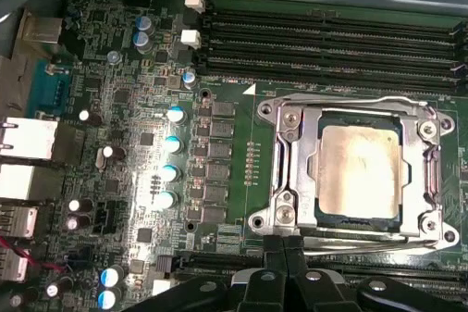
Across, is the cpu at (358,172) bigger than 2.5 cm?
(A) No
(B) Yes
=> (B)
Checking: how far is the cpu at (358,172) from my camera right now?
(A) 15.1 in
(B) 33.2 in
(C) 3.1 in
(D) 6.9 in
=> (D)
